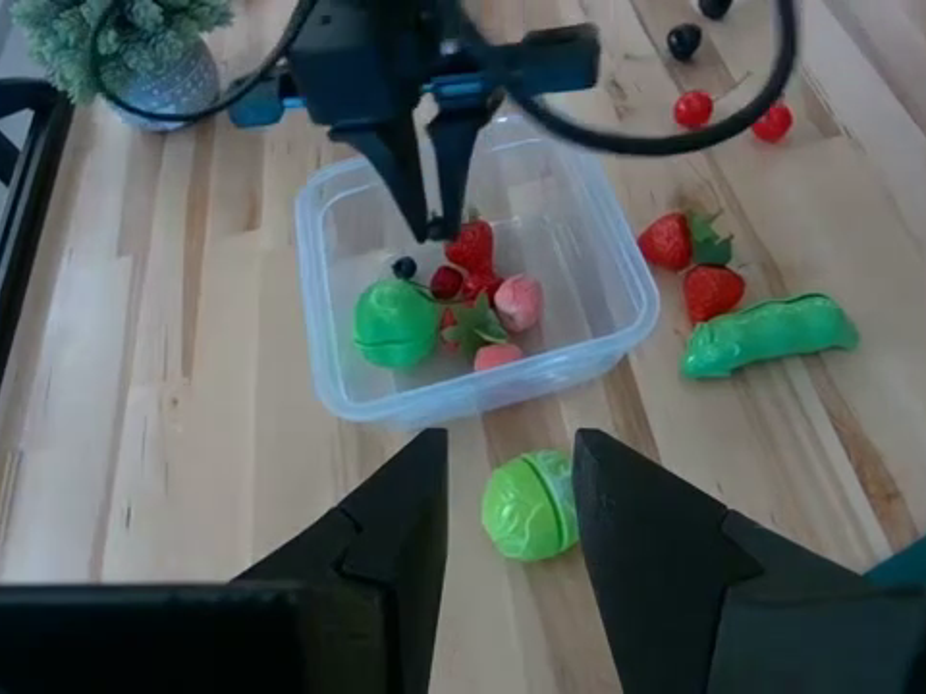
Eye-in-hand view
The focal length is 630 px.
* **longest extent of the long green vegetable (mm):** 83
* **the long green vegetable grip opening (mm):** 29
* **the round green cabbage located at column 523, row 506 / the long green vegetable located at column 766, row 336 distance (mm):** 155
